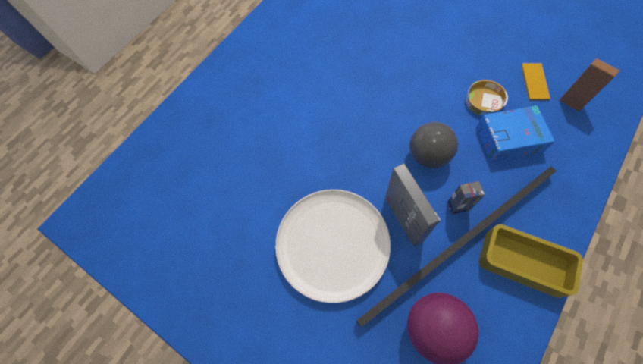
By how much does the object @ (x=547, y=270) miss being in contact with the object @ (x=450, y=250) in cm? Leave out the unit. 0.5
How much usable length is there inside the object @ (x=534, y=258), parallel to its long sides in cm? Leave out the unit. 8.4
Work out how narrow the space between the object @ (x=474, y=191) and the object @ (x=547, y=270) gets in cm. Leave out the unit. 3.1
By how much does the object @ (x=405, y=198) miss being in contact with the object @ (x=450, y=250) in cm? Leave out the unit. 2.2
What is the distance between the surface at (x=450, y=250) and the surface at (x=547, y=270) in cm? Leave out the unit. 10.8
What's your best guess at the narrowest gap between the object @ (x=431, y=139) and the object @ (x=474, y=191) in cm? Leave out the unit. 3.7
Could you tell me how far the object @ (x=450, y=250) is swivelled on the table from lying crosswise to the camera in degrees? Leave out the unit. 36
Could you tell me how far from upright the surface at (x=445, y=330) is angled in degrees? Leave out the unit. 80
